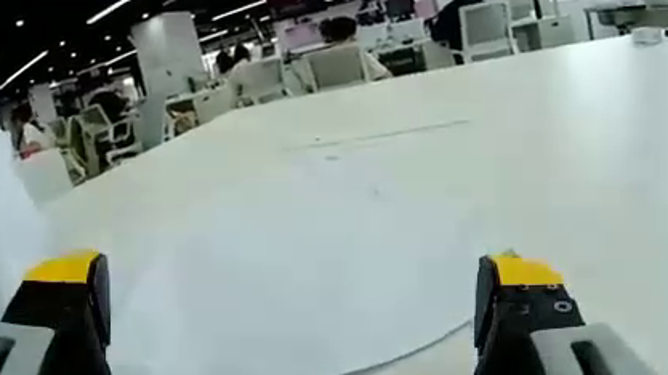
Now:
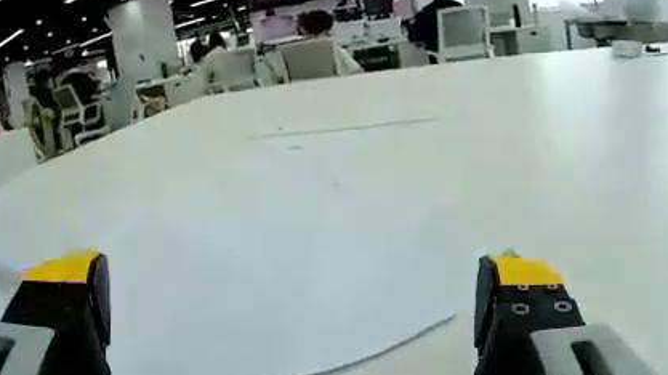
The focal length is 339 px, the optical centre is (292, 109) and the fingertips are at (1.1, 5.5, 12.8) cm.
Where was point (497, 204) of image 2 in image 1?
[525, 202]
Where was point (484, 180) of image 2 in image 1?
[514, 179]
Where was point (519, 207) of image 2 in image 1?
[545, 204]
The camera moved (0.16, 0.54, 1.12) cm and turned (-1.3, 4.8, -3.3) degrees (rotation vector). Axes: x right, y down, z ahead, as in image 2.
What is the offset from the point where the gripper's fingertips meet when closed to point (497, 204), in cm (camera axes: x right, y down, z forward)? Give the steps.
Match in image 1: (525, 202)
Lens distortion: too large to triangulate
Estimated depth ≈ 19.7 cm
Right of the camera ≈ 14.2 cm
Down from the camera ≈ 6.6 cm
Offset = (right, down, depth) − fingertips = (14.2, 6.6, 19.7) − (1.1, 5.5, 12.8) = (13.1, 1.1, 6.9) cm
Is that point where the fingertips would close? no
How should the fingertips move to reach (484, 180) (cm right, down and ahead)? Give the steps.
Match in image 1: (514, 179)
Lens distortion: too large to triangulate
Estimated depth ≈ 23.6 cm
Right of the camera ≈ 15.4 cm
Down from the camera ≈ 5.7 cm
Offset = (right, down, depth) − fingertips = (15.4, 5.7, 23.6) − (1.1, 5.5, 12.8) = (14.3, 0.2, 10.8) cm
Is that point where the fingertips would close? no
